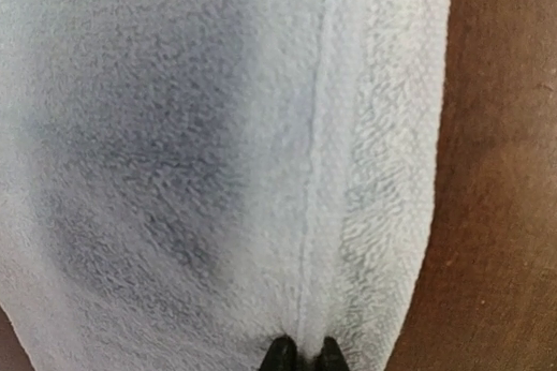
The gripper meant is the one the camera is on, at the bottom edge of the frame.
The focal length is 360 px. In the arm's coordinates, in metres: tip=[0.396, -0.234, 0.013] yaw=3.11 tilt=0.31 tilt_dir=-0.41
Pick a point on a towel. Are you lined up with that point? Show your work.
Towel: pixel (196, 84)
Going straight down, the gripper lands at: (303, 354)
Error right in the picture ≈ -0.023 m
Error up in the picture ≈ 0.073 m
Picture right, in the arm's axes = (cos(yaw), sin(yaw)) = (cos(3.11), sin(3.11)) = (-1.000, 0.032)
Picture up, in the arm's axes = (-sin(yaw), cos(yaw)) = (-0.032, -1.000)
Move = error right * picture right + error up * picture up = -0.023 * (-1.000, 0.032) + 0.073 * (-0.032, -1.000) = (0.021, -0.074) m
Target = tip + move = (0.396, -0.234) + (0.021, -0.074) = (0.417, -0.308) m
Distance to move = sqrt(0.021^2 + (-0.074)^2) = 0.077 m
Lined up (within 0.02 m)? 0.077 >= 0.02, so no
